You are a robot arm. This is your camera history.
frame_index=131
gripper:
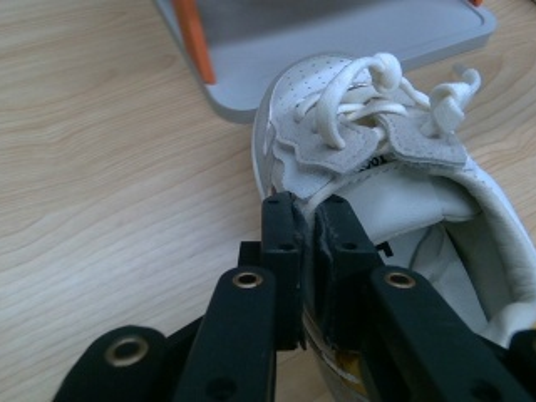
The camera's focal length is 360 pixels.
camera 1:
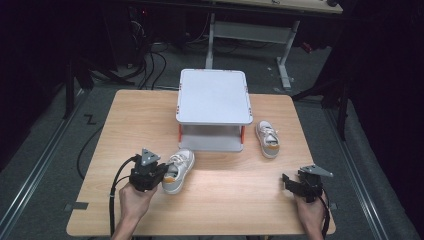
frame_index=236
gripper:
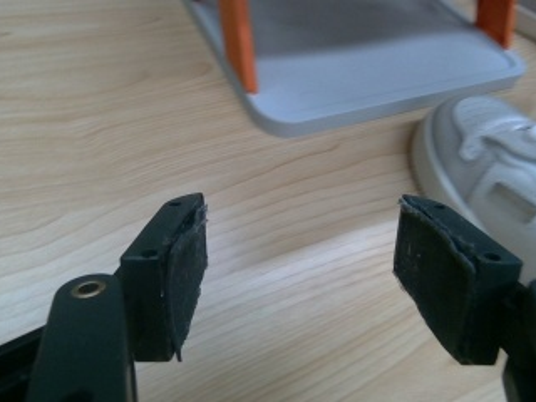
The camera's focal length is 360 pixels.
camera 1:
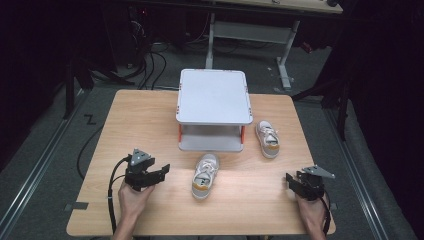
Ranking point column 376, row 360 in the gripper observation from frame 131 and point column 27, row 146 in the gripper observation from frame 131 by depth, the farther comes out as point column 27, row 146 in the gripper observation from frame 131.
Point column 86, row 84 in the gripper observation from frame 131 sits nine inches from the camera.
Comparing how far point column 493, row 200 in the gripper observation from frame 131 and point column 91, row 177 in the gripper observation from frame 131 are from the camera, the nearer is point column 493, row 200 in the gripper observation from frame 131.
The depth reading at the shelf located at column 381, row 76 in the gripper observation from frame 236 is ten inches.
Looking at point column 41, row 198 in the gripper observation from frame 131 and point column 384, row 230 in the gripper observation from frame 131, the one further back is point column 41, row 198 in the gripper observation from frame 131.
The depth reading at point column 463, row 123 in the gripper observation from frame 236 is eight inches.
